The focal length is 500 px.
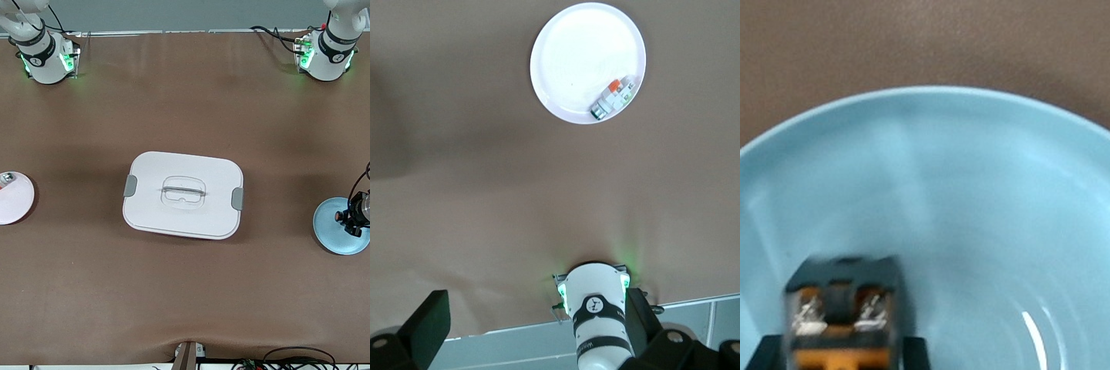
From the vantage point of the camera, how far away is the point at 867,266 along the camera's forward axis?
14.6 cm

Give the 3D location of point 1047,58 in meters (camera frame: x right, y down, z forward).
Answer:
(0.035, -0.037, 0.153)

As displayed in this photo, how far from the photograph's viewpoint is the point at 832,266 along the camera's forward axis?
0.473ft

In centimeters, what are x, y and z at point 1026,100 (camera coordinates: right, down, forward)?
(2.7, -2.3, 14.1)

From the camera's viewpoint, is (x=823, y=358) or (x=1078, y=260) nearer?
(x=823, y=358)

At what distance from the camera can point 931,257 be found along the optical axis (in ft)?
0.524

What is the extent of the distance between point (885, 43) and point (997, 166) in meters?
0.050

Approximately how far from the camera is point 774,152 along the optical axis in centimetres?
14.5

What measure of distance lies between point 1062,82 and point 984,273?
62mm

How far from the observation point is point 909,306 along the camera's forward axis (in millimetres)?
162

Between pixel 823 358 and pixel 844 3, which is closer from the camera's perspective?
pixel 823 358

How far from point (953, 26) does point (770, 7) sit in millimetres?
56

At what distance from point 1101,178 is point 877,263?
0.229 ft

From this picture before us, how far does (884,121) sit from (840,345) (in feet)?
0.209

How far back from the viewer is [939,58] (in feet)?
0.501

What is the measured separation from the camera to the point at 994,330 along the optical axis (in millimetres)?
164

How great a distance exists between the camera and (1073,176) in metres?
0.152

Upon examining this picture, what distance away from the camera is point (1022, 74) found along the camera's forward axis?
15.4cm

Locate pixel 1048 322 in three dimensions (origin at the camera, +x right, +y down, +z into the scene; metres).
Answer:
(0.039, 0.044, 0.163)
